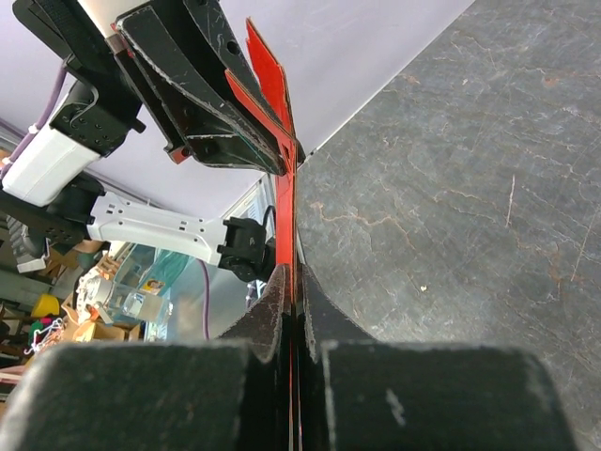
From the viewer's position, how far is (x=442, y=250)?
1.530ft

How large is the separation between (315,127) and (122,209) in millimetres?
459

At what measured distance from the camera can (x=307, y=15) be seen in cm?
66.2

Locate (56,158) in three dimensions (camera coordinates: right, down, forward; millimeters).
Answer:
(-261, -73, 392)

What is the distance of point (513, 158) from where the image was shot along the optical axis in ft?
1.473

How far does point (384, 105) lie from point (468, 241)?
338 mm

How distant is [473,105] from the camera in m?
0.528

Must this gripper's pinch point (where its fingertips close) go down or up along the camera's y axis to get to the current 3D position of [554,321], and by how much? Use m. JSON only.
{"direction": "down", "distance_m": 0.073}

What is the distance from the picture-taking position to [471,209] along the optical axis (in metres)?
0.461

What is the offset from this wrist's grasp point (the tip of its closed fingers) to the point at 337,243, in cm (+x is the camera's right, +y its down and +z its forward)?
(6.7, 1.1, 46.2)

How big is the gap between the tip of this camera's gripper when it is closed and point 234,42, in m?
0.156

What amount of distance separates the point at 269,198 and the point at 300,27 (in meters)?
0.352

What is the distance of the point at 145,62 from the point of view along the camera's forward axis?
0.213 m

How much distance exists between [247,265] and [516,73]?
470 mm

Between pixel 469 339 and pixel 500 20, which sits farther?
pixel 500 20

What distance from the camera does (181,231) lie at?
1.806ft

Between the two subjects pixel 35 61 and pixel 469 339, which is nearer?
pixel 469 339

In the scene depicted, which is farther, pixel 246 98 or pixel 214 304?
pixel 214 304

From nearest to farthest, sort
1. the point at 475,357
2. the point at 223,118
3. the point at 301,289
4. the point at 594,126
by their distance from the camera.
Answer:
the point at 475,357 → the point at 301,289 → the point at 223,118 → the point at 594,126

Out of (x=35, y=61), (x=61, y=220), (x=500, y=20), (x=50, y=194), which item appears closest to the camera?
(x=50, y=194)

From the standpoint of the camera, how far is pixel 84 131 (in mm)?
340

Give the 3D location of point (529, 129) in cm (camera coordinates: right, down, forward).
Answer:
(28.5, -12.0, 45.0)

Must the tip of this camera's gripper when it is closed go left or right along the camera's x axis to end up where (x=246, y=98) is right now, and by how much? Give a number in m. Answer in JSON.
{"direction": "left", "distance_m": 0.029}

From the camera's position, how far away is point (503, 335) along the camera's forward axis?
0.375 m

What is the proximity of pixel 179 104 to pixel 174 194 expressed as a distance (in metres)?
0.690

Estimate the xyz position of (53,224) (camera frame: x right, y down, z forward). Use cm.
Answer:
(-33.0, -0.3, 49.0)

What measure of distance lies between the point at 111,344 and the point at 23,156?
1.617 feet
